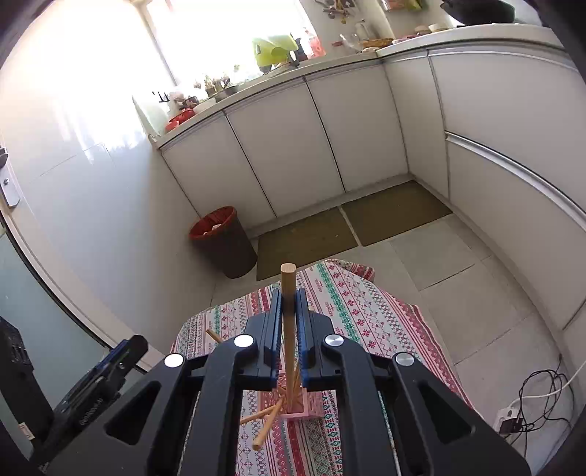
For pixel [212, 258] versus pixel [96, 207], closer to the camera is pixel [96, 207].
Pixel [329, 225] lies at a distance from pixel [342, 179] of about 25.9 centimetres.
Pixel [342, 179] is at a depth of 114.9 centimetres.
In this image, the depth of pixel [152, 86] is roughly 96.6 centimetres.
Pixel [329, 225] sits 117.3 centimetres from the camera.
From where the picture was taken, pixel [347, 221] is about 113.6 centimetres away.
